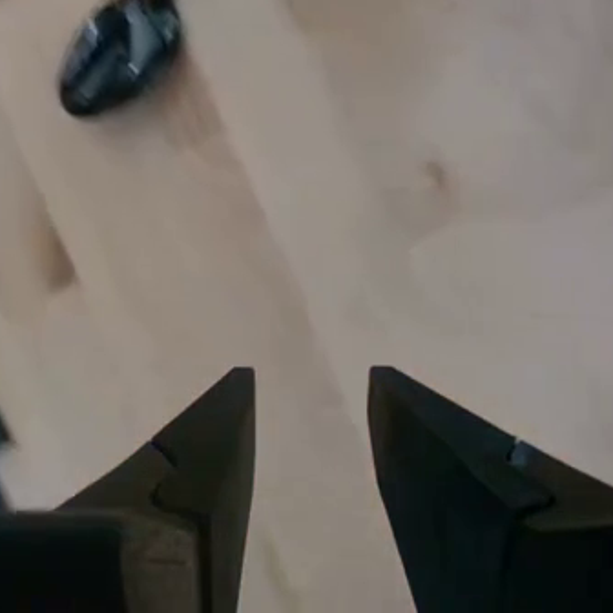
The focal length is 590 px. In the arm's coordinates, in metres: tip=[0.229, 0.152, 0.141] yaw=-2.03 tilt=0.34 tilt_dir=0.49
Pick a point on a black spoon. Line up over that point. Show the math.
Black spoon: pixel (126, 46)
Where the gripper would land: (374, 276)
Offset right in the image ≈ -0.101 m
Offset up in the image ≈ 0.094 m
Image right, in the arm's axes = (cos(yaw), sin(yaw)) = (cos(-2.03), sin(-2.03)) = (-0.443, -0.896)
Image up, in the arm's axes = (-sin(yaw), cos(yaw)) = (0.896, -0.443)
Move = offset right × image right + offset up × image up = -0.101 × (-0.443, -0.896) + 0.094 × (0.896, -0.443) = (0.129, 0.049) m
Goal = tip + move = (0.229, 0.152) + (0.129, 0.049) = (0.358, 0.201) m
Length of the move = √(0.129² + 0.049²) = 0.138 m
Lined up already (within 0.02 m)? 0.138 ≥ 0.02, so no
